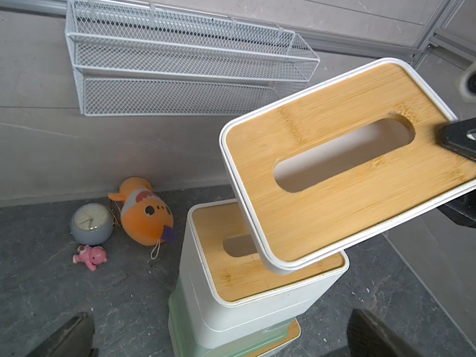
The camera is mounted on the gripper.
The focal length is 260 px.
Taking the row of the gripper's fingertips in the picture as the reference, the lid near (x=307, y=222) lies above it.
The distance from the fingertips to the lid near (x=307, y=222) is 114 millimetres.
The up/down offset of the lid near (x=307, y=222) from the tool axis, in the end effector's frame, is 22 millimetres down.
